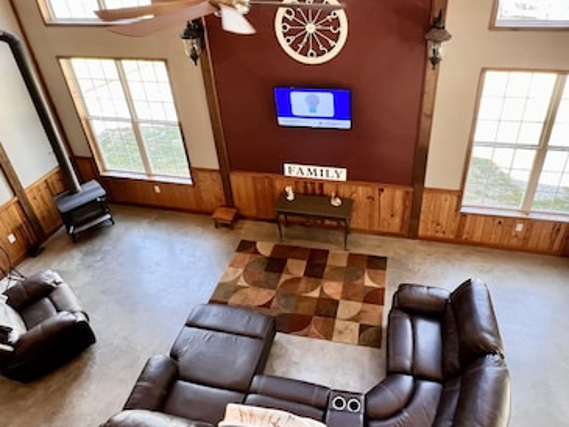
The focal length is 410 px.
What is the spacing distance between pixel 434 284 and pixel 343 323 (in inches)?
49.9

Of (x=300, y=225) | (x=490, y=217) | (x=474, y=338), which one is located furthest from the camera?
(x=300, y=225)

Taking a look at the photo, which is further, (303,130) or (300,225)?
(300,225)

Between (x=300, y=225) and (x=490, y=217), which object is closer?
(x=490, y=217)

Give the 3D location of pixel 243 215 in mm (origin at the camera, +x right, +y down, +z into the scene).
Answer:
(-604, -12, 6506)

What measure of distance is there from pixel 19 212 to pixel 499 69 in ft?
21.4

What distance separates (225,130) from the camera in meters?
5.68

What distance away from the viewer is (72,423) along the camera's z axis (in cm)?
430

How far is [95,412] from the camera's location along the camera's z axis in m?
4.35

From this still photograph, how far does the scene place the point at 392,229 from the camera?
5.88 metres

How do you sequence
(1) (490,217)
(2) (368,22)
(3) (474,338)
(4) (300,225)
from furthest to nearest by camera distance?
(4) (300,225) > (1) (490,217) > (2) (368,22) > (3) (474,338)

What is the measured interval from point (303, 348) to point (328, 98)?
287cm

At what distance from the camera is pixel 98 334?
5077 mm

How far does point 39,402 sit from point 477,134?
548cm

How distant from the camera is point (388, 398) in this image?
3761mm

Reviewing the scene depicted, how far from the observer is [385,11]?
4.21 m

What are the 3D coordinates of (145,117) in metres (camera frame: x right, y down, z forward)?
(-2.03, -1.45, 6.08)

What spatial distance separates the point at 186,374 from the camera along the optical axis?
161 inches

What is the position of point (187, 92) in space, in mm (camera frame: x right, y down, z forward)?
(-1298, -1666, 5509)

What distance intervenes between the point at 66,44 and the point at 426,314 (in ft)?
18.6

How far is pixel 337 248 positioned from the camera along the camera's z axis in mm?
5847

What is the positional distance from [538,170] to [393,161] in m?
1.78
